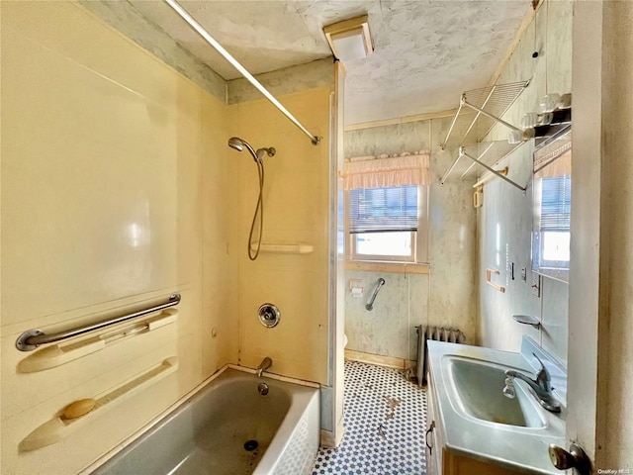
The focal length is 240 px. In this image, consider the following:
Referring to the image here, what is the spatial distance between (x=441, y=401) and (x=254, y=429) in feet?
4.07

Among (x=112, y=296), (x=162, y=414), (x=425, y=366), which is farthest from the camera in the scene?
(x=425, y=366)

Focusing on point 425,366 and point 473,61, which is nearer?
point 473,61

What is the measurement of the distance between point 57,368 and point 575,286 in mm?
1628

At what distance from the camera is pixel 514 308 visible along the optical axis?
54.6 inches

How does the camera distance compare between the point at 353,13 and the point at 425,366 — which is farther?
the point at 425,366

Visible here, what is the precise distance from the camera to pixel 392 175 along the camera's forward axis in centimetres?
245

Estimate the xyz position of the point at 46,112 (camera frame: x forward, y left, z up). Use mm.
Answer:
(862, 984, 457)

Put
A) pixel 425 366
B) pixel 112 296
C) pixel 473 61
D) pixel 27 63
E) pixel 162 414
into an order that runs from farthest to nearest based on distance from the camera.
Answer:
pixel 425 366 → pixel 473 61 → pixel 162 414 → pixel 112 296 → pixel 27 63

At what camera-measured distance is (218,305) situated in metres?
1.66

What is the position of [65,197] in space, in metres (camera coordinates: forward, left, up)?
(0.92, 0.98, 0.16)

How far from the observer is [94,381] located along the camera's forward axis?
39.8 inches

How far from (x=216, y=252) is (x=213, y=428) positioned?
1.12 meters

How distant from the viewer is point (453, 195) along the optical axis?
7.51 feet

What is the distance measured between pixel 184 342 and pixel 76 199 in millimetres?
937

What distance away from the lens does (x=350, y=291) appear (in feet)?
8.54

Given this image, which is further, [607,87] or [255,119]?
[255,119]

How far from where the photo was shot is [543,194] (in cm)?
107

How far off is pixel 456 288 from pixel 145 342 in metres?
2.48

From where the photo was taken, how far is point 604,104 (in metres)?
0.41

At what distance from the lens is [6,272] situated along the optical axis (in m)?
0.78

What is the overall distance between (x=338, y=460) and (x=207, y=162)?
207 cm

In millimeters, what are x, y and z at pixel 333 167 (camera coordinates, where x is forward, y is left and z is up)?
(1528, -112, 451)
